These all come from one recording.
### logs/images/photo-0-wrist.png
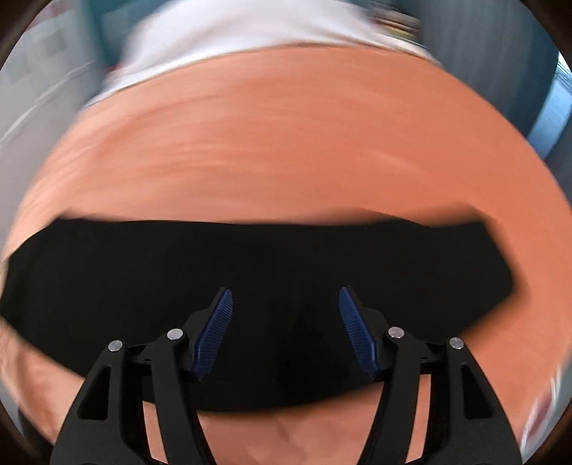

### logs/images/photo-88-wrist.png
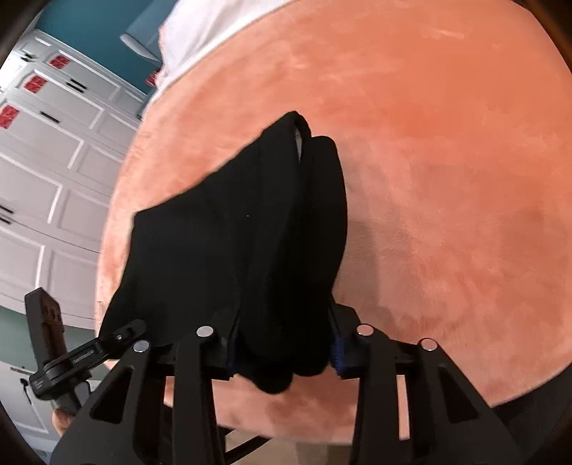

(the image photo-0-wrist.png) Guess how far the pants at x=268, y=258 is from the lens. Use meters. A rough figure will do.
about 0.21 m

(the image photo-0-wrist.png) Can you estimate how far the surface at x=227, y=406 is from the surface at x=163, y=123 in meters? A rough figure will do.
about 0.50 m

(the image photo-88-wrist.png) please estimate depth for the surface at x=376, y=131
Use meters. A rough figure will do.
about 0.19 m

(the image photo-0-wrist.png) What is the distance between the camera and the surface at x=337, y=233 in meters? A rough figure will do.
about 0.22 m

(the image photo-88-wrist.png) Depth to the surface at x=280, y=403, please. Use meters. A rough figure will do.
about 0.15 m

